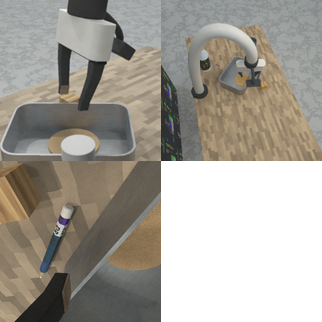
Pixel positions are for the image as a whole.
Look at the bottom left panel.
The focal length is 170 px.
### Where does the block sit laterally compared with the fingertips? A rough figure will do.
My estimate is 77 millimetres to the left.

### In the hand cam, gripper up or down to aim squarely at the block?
Needs to go up.

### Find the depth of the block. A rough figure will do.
Its depth is about 113 millimetres.

